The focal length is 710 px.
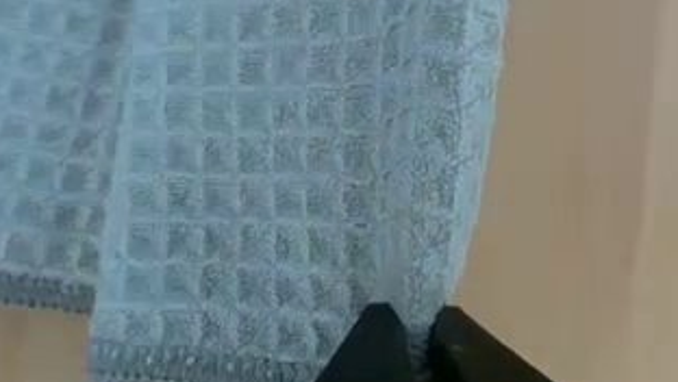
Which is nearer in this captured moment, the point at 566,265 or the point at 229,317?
the point at 229,317

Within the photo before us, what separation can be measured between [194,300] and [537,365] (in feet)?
0.303

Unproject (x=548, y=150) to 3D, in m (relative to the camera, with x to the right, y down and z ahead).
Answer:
(0.050, -0.009, 0.166)

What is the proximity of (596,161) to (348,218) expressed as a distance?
3.36 inches

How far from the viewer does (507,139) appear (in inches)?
6.45

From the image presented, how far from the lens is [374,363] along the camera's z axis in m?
0.081

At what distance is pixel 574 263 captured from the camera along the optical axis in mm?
169

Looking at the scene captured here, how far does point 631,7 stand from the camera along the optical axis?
17.2cm

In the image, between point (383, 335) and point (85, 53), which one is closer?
point (383, 335)

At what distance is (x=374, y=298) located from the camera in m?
0.108

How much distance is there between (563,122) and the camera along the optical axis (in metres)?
0.167

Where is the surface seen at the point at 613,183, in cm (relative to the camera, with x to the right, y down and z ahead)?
(6.7, -0.2, 17.1)

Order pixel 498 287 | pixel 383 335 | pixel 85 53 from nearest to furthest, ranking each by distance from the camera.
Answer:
pixel 383 335 < pixel 85 53 < pixel 498 287

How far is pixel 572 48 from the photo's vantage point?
0.550ft

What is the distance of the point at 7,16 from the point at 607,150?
134 millimetres

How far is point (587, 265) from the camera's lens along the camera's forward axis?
170 millimetres

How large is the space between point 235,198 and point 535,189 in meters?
0.081

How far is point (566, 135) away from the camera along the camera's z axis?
16.8cm

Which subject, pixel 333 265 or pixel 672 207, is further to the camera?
pixel 672 207

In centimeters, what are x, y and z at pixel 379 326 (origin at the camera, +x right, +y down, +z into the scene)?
(0.5, 1.8, 9.4)

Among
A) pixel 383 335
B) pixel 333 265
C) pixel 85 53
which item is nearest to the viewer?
pixel 383 335

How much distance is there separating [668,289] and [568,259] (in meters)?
0.030
